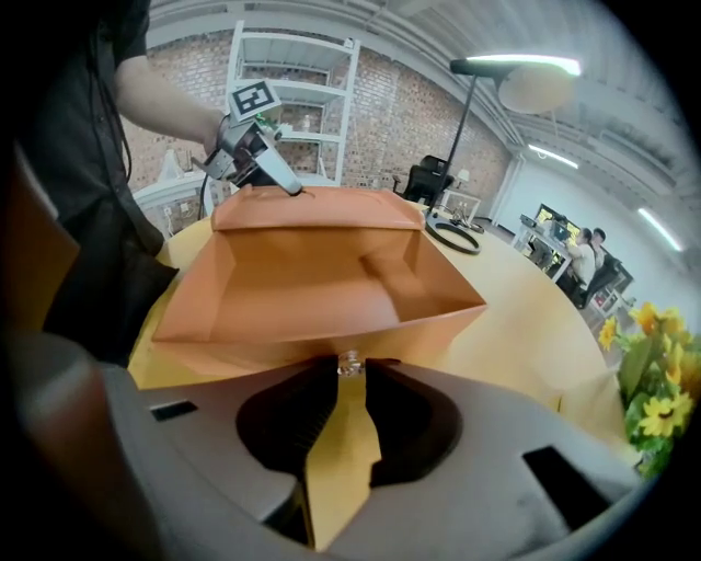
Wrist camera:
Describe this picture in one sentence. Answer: A wrist or hand-held gripper camera looks across a yellow table at an open orange-brown box, with a person holding another gripper on the far side and an office with brick walls behind.
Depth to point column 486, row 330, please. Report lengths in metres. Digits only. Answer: 0.159
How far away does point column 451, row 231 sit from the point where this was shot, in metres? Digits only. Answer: 0.398
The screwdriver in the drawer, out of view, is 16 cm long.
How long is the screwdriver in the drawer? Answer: The screwdriver is 16 cm long.
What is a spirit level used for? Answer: A spirit level is used to check whether a surface is perfectly horizontal or vertical.
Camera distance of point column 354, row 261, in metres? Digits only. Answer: 0.210
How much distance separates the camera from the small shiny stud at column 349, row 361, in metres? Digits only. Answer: 0.103
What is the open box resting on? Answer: The open box is on a yellow table.
